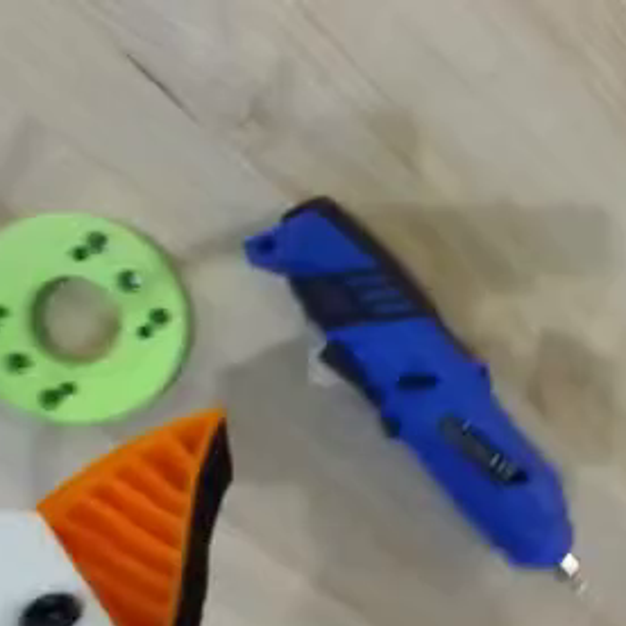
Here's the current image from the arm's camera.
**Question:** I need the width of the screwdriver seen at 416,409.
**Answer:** 5.1 cm

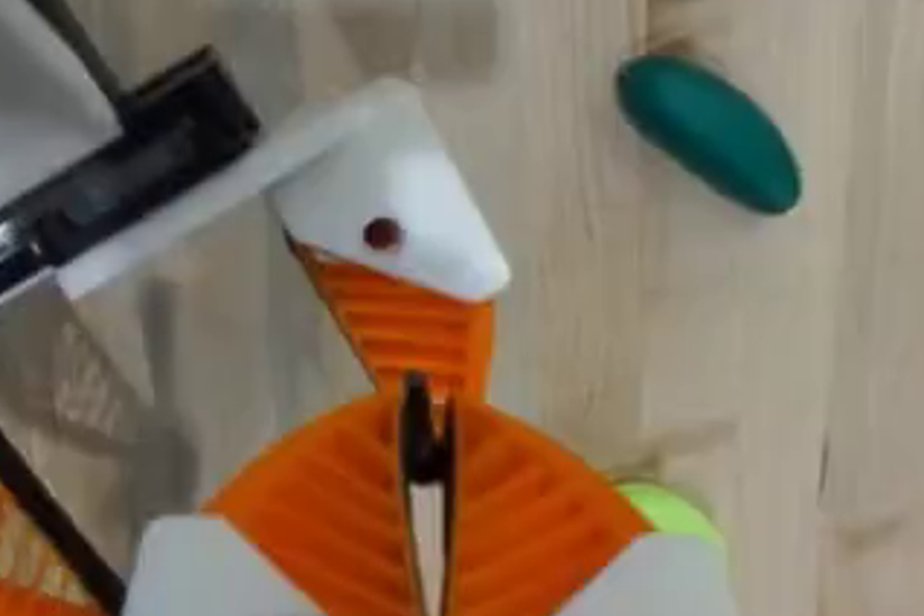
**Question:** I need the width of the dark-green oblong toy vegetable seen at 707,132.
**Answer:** 3.6 cm

